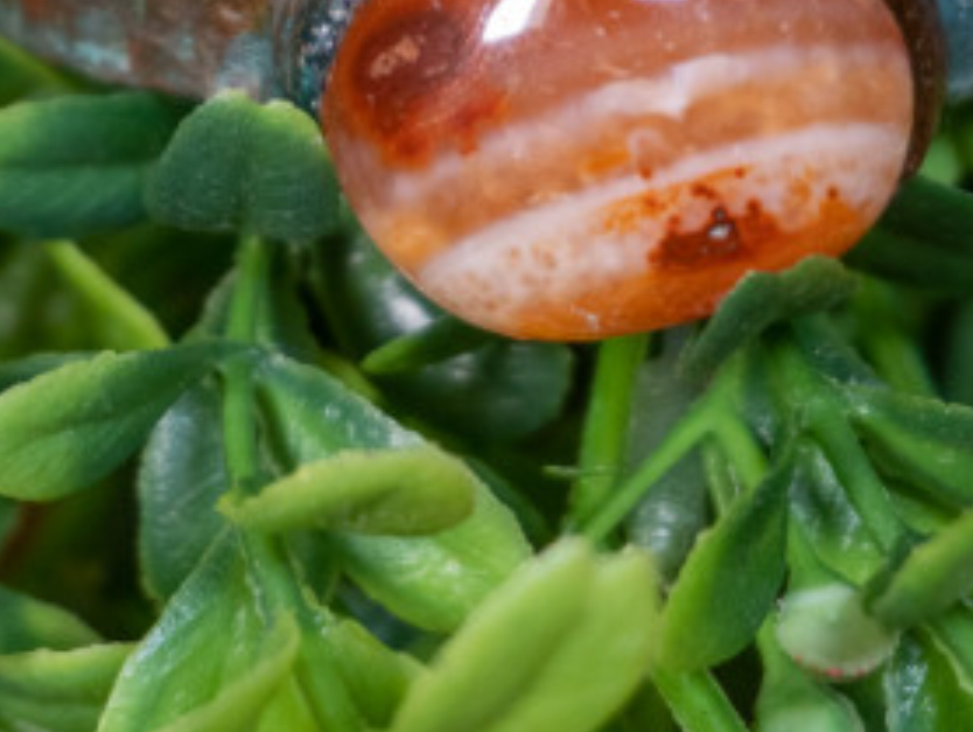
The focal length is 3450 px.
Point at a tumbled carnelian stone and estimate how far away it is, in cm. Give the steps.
Position in the image: (610, 103)
Edges: (323, 117), (911, 82)
Size in pixels = √((911 − 323)² + (117 − 82)²) = 589 px
True size ≈ 2.5 cm
Distance from the camera = focal length × true size / size in pixels = 3450 × 2.5 / 589 = 14.6 cm
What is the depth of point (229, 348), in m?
0.155
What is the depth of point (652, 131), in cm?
14.5
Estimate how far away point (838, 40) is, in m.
0.148
